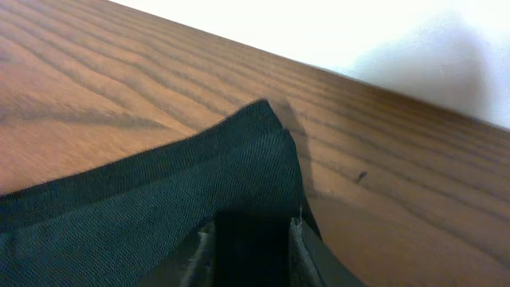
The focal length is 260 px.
gripper advance to level with the black cloth at x=94, y=226:
8 mm
the black cloth at x=94, y=226 lateral side:
left
